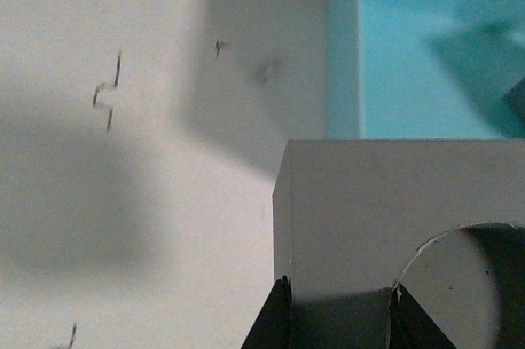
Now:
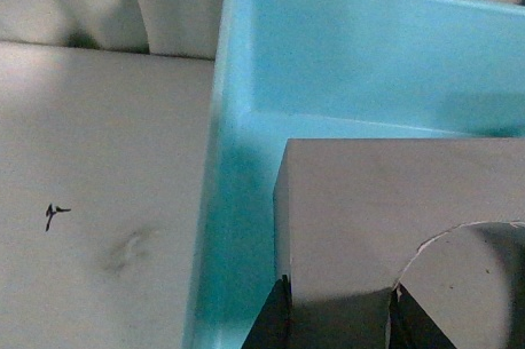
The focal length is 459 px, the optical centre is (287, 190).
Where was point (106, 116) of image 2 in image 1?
out of view
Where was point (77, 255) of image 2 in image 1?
[233, 74]
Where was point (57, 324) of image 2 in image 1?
[226, 110]
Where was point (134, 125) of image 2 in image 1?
[259, 4]
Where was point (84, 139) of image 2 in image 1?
[228, 9]
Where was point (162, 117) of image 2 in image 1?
[276, 0]
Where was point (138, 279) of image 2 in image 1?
[272, 91]
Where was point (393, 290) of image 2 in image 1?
on the gripper
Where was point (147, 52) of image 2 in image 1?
out of view
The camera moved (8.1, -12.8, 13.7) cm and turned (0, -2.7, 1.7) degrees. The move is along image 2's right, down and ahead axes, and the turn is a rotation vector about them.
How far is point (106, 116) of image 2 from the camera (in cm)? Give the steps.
Match in image 1: out of view, so can't triangulate
Estimated depth ≈ 27.6 cm
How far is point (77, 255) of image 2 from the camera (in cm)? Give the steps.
Match in image 1: (233, 74)
Lens distortion: small
Corrected for the turn = (233, 74) rotated by (0, 2.7, -1.7) degrees = (251, 76)
Disparity in y = 76 − 255 = -179 px
Pixels from centre = 76 − 190 = -114 px
Depth = (focal length × move down − pixels from centre × move ahead) / disparity = (459 × (-12.8) − (-114) × 13.7) / (-179) = (-5875.2 − (-1561.8)) / (-179) = -4313.4 / (-179) = 24.1 cm
